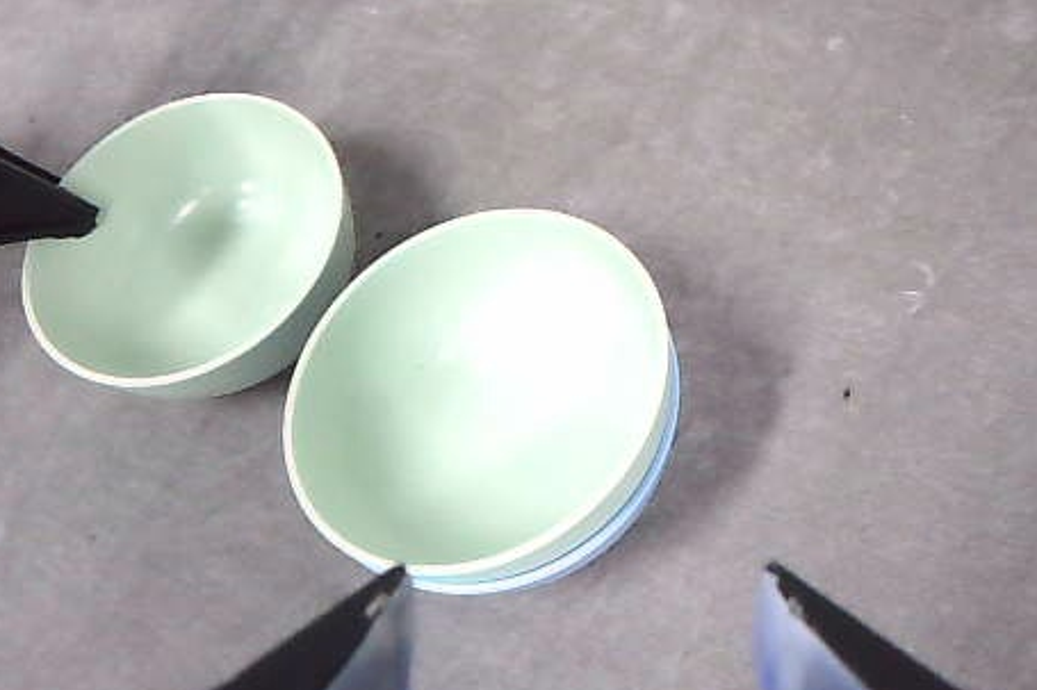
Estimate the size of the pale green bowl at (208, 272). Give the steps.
Physical size ~ 13.3 cm
Edges: (30, 244), (354, 244)
Size in pixels = 354 - 30 = 324 px
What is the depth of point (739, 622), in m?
0.36
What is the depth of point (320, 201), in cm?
43.7
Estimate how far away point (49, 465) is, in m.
0.44
